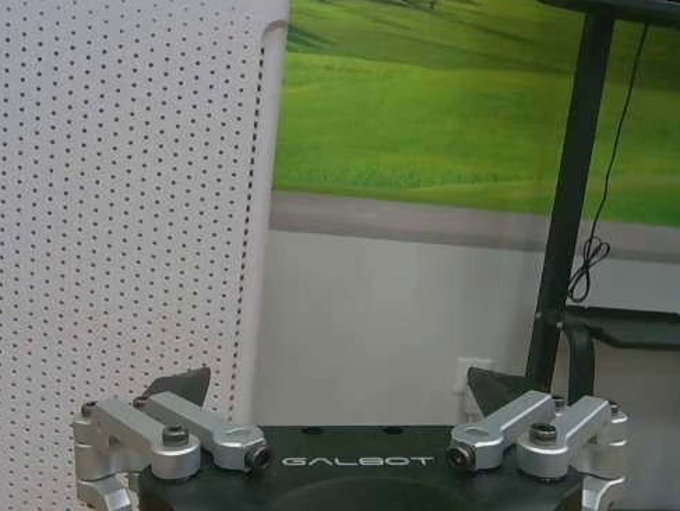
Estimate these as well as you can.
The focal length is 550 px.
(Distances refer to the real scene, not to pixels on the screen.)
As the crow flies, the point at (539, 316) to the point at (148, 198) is 33.6in.
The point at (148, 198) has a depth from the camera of 24.6in.
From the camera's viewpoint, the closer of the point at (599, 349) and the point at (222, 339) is the point at (222, 339).
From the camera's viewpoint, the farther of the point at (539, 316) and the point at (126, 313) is the point at (539, 316).
